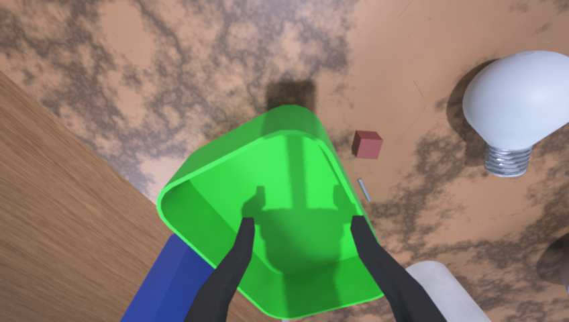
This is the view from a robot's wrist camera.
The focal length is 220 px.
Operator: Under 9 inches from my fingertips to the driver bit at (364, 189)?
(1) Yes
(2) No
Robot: 1
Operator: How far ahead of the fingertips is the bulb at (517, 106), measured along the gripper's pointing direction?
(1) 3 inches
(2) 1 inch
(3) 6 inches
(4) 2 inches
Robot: 2
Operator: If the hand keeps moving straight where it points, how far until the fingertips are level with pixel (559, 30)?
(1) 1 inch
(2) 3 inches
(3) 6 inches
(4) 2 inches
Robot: 2
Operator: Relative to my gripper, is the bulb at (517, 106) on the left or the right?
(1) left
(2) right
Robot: 2
